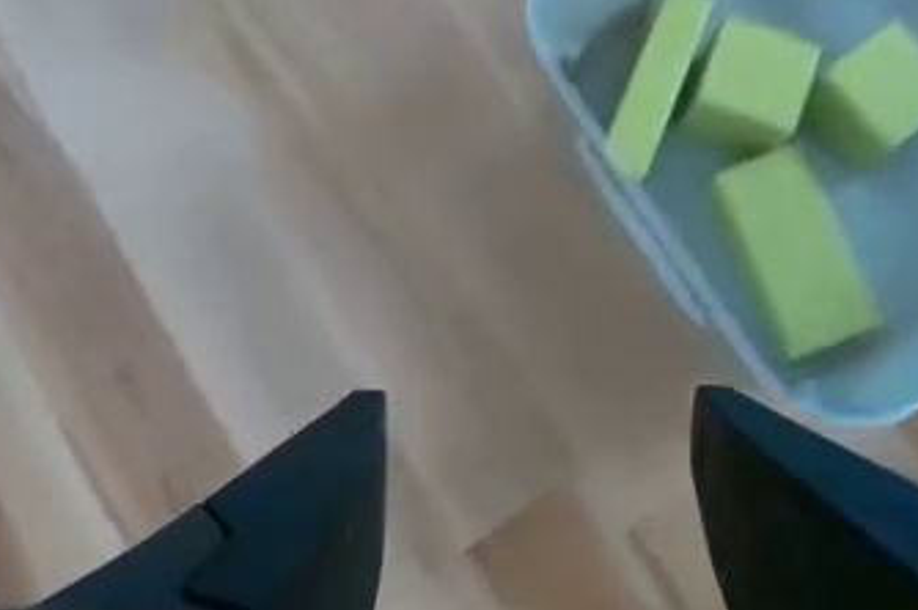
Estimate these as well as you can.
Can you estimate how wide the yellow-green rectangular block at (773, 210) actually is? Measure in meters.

0.03 meters.

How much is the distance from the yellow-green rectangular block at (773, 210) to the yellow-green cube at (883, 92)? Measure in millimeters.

46 millimeters.

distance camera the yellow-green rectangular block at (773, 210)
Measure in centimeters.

27 centimeters.

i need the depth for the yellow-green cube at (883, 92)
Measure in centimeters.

26 centimeters.

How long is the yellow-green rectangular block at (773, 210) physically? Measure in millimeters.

60 millimeters.

